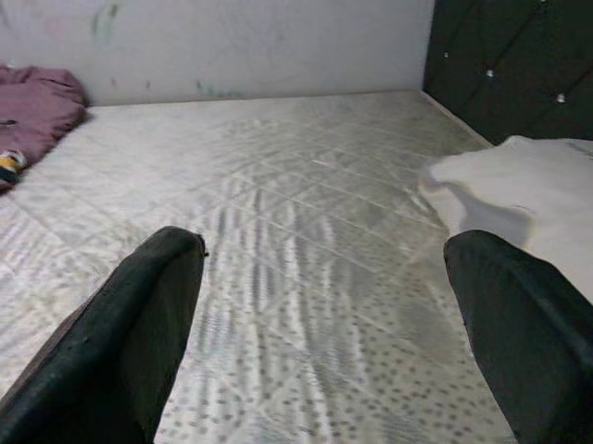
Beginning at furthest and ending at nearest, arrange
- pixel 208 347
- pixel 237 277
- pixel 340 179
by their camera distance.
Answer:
pixel 340 179, pixel 237 277, pixel 208 347

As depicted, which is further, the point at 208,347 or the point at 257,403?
the point at 208,347

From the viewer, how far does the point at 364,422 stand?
1.383 feet

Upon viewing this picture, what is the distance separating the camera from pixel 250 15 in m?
1.273

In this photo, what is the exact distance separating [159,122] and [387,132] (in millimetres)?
725

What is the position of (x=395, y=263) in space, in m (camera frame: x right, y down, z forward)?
(0.168, 0.076, 0.643)

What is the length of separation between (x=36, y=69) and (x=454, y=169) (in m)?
1.397

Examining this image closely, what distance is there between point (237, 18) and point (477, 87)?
0.804 meters

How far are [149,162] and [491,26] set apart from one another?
95.8cm

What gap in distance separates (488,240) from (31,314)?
2.185 feet

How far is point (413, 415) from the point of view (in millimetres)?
427

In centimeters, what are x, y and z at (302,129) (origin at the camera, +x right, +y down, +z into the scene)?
(1.9, -26.9, 114.2)

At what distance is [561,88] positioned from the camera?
772 millimetres

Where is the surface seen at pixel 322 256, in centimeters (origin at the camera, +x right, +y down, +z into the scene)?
(4.6, 6.6, 65.7)

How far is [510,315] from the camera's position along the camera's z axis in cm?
7.7

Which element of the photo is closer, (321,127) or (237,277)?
(237,277)

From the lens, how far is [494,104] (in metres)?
0.985

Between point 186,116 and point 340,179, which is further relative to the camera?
point 186,116

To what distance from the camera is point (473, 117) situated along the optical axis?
1.078 metres

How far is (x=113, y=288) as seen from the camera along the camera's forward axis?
0.220 feet

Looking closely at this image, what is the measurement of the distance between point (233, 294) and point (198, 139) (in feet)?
2.139

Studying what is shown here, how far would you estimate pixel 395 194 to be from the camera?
0.823 m

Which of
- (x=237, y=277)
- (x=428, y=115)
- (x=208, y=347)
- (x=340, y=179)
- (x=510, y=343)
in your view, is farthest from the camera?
(x=428, y=115)
